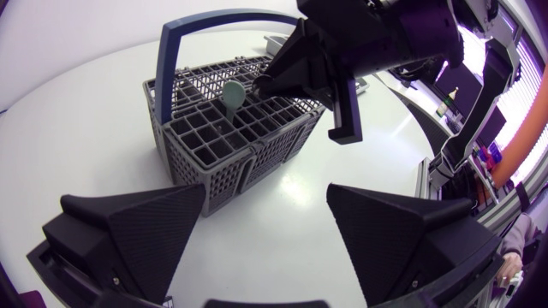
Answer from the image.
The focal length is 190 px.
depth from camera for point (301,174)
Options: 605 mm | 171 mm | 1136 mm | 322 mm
322 mm
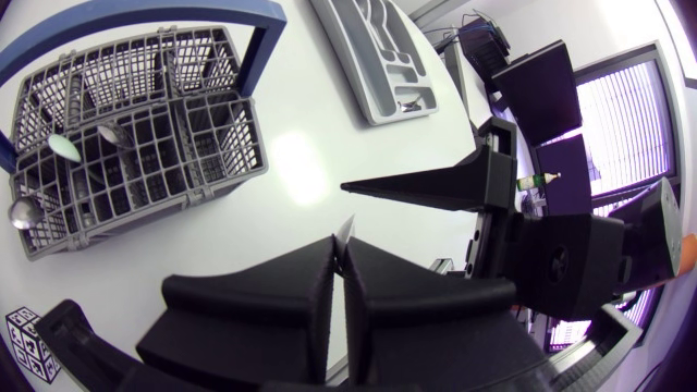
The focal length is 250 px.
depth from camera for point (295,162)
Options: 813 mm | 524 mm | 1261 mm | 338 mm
338 mm
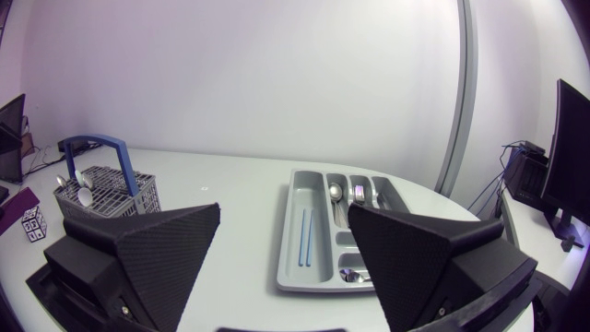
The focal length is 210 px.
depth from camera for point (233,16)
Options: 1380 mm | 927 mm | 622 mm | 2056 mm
622 mm
